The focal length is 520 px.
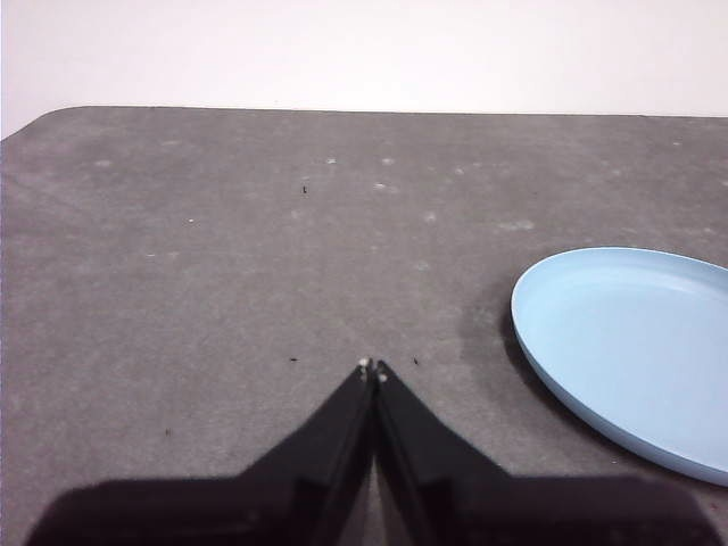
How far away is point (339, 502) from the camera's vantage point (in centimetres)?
8.3

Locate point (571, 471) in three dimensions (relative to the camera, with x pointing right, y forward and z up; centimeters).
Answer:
(9.5, 24.8, -9.4)

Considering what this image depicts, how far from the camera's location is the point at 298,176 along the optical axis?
1.754 feet

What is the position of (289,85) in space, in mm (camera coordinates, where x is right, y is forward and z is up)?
(-116, 720, 262)

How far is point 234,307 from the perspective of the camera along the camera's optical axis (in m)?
0.343

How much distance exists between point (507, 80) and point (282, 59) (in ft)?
1.037

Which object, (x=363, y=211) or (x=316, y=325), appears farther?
(x=363, y=211)

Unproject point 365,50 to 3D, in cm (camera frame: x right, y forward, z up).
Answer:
(-0.9, 70.2, 30.3)

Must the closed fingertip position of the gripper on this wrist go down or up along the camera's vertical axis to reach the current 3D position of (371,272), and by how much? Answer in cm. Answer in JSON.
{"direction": "up", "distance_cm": 2.8}

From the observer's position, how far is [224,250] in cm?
40.3

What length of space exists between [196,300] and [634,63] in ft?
2.301

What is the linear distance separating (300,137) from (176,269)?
0.314 m

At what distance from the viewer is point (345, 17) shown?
679mm

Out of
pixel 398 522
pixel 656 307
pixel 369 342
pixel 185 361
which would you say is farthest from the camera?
pixel 656 307

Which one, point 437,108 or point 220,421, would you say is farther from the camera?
point 437,108

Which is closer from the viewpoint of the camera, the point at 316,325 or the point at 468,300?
the point at 316,325

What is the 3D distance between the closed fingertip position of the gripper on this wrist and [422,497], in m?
0.063

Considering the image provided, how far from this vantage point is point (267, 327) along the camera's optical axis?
1.074 ft

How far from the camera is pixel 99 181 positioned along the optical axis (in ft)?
1.644

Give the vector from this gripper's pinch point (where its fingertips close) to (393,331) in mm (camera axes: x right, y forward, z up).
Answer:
(13, 197, -10)

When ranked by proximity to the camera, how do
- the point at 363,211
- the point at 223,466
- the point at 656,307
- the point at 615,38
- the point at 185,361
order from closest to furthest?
the point at 223,466 → the point at 185,361 → the point at 656,307 → the point at 363,211 → the point at 615,38

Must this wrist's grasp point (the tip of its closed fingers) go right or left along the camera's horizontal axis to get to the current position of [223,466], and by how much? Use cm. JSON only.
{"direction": "left", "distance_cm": 6.9}

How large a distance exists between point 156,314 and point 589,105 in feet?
2.260

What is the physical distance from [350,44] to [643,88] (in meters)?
0.430

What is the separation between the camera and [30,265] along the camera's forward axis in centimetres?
37.4

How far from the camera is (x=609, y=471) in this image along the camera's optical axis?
0.249 metres

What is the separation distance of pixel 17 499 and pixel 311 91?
0.619 m
